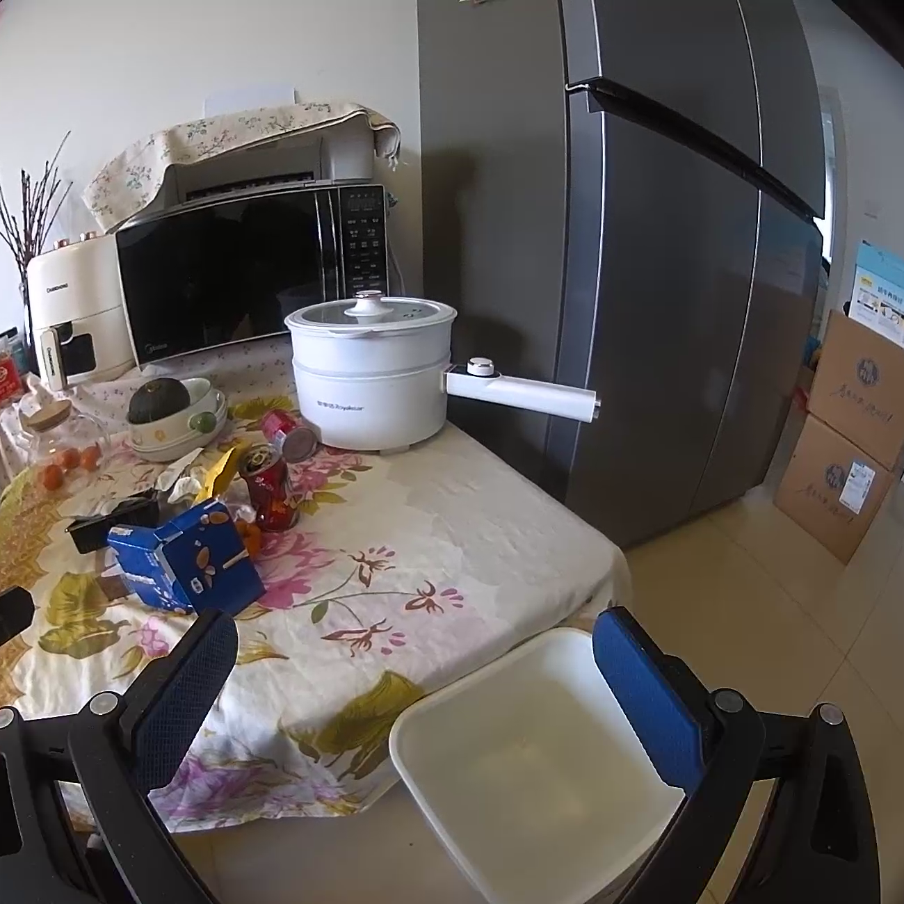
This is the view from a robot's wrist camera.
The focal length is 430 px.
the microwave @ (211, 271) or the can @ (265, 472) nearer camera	can
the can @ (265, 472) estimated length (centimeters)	9.4
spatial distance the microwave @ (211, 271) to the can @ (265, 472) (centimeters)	39.4
